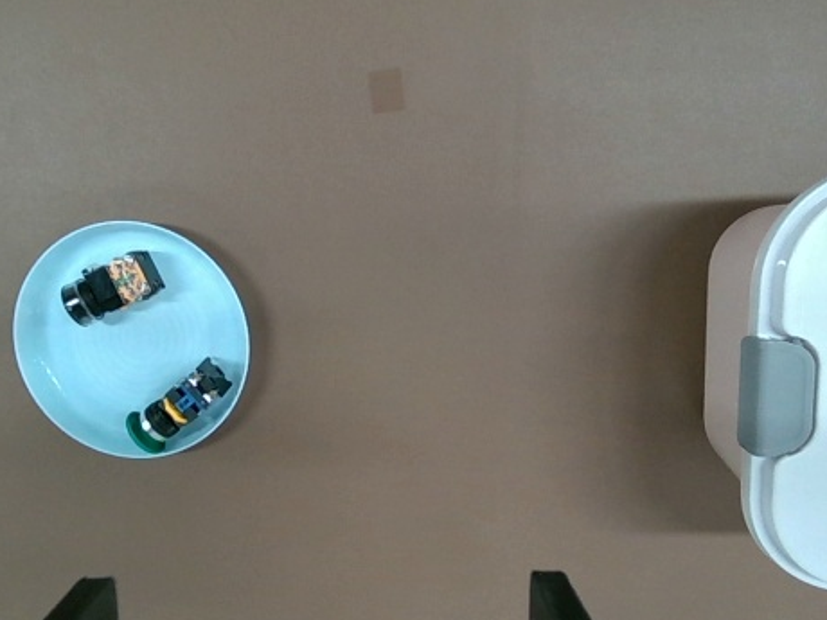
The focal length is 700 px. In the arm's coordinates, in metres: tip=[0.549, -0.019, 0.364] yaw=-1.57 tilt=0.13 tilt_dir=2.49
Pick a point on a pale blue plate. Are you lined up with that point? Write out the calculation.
Pale blue plate: pixel (88, 374)
Spot straight below the gripper: (397, 313)
Offset right in the image ≈ -0.246 m
Offset up in the image ≈ -0.049 m
Image right, in the arm's axes = (cos(yaw), sin(yaw)) = (cos(-1.57), sin(-1.57)) = (0.001, -1.000)
Image up, in the arm's axes = (-sin(yaw), cos(yaw)) = (1.000, 0.001)
Move = offset right * image right + offset up * image up = -0.246 * (0.001, -1.000) + (-0.049) * (1.000, 0.001) = (-0.049, 0.246) m
New position = tip + move = (0.549, -0.019) + (-0.049, 0.246) = (0.500, 0.227) m
Length of the move = sqrt((-0.049)^2 + 0.246^2) = 0.251 m
Lined up (within 0.02 m)? 0.251 >= 0.02, so no
